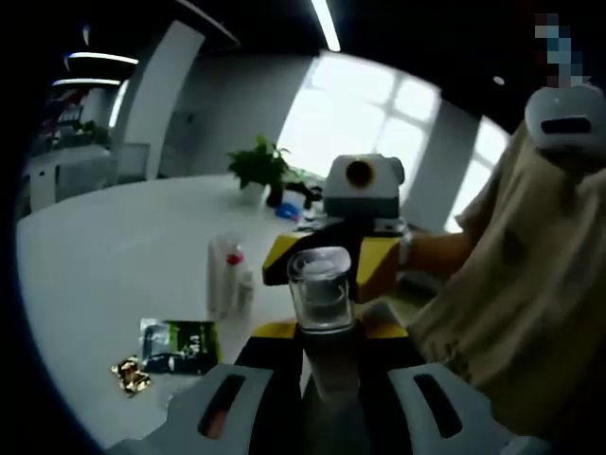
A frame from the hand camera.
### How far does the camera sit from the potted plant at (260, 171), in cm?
That's 96.2cm.

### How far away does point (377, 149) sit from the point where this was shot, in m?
Looks like 2.193m.

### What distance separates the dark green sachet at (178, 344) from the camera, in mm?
Approximately 242mm.

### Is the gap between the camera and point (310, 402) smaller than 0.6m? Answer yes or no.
yes

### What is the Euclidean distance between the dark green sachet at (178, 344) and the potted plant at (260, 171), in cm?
Best guess: 88.6cm.

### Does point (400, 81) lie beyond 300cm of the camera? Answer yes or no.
no

